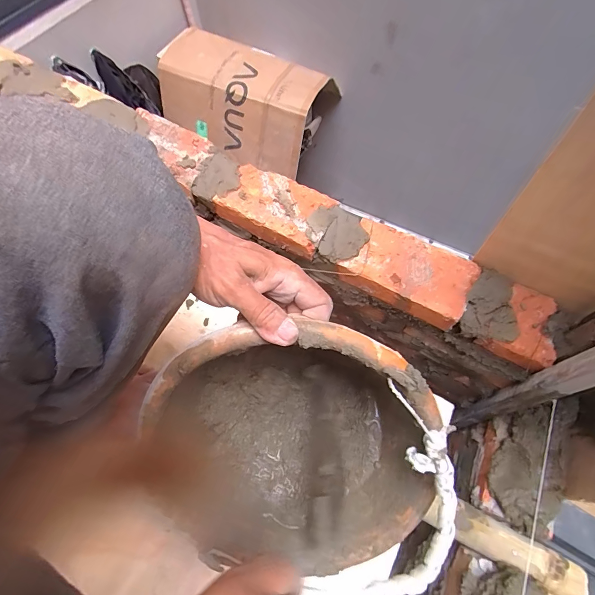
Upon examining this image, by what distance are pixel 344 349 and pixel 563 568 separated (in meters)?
0.512

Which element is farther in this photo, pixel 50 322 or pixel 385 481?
pixel 385 481

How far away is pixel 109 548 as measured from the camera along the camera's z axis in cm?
40.4

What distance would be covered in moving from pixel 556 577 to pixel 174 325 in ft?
2.083

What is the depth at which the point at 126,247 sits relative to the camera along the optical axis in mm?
146

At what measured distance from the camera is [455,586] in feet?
1.582

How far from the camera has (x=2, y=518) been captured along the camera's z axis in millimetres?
397

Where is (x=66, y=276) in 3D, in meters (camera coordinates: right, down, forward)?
(-0.088, -0.008, 0.133)

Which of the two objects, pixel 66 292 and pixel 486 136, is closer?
pixel 66 292

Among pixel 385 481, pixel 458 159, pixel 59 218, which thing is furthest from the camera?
pixel 458 159

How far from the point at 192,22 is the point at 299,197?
5.003ft

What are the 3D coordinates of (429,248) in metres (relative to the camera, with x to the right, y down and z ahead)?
(0.198, -0.074, 0.527)

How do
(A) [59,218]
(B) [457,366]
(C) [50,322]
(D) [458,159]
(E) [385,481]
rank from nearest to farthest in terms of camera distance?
(A) [59,218]
(C) [50,322]
(E) [385,481]
(B) [457,366]
(D) [458,159]

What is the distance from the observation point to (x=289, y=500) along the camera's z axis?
14.31 inches

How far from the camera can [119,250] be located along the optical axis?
14.3 centimetres

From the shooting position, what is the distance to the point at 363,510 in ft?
1.158

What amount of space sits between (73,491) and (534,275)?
2.130 feet

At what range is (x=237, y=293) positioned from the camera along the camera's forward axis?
24.1cm

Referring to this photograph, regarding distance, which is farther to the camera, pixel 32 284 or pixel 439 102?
pixel 439 102

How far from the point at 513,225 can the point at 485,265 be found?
0.274 feet

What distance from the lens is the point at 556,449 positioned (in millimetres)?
511

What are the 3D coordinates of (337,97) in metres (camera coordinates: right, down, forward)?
(0.182, -0.923, 1.619)
